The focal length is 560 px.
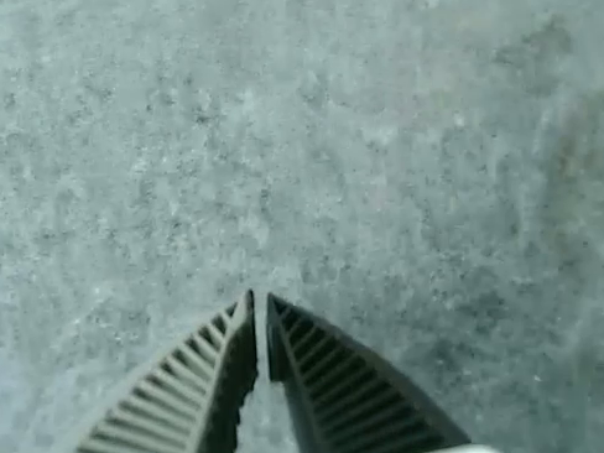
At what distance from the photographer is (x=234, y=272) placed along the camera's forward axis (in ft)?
0.461

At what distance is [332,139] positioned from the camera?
149 millimetres

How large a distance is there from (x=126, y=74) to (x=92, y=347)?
7.4cm

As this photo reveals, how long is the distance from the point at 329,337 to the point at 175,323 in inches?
1.92

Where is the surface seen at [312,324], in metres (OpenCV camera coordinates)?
(0.002, 0.020, 0.112)

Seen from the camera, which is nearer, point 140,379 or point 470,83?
point 140,379

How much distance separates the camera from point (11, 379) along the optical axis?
0.462ft

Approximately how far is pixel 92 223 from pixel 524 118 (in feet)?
0.385

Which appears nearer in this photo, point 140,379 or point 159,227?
point 140,379

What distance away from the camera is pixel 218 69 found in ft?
0.511

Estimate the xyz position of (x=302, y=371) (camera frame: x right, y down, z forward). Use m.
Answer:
(0.000, 0.026, 0.100)

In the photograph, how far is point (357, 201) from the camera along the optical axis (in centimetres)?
14.5

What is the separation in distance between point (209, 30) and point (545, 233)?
0.106m

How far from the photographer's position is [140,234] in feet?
0.469

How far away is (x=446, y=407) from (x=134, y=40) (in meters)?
0.128

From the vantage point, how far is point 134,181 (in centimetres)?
14.7

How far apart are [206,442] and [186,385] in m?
0.012

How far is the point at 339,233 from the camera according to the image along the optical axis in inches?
5.61

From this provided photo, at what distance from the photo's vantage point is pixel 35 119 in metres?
0.156

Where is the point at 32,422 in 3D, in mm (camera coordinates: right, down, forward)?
(-66, 48, 139)
